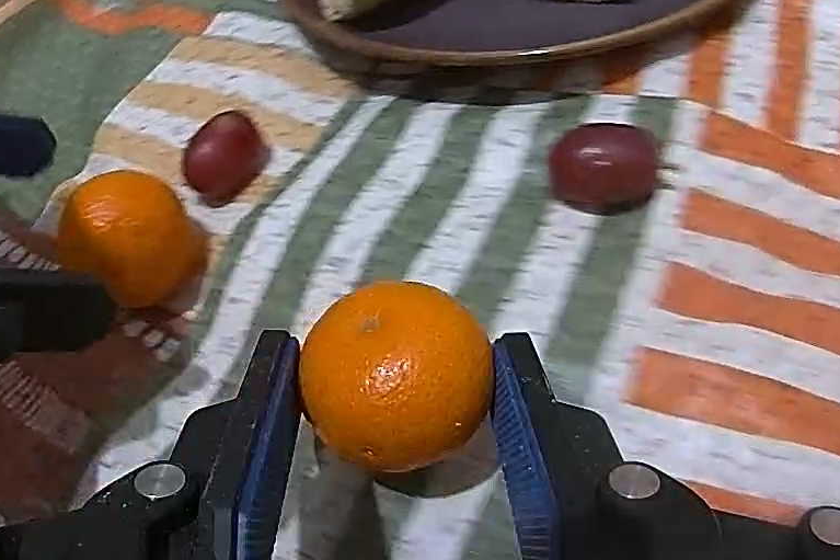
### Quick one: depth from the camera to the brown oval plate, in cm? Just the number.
21.7

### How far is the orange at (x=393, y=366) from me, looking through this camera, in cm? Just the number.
10.3

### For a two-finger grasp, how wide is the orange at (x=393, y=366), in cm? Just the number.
3.2

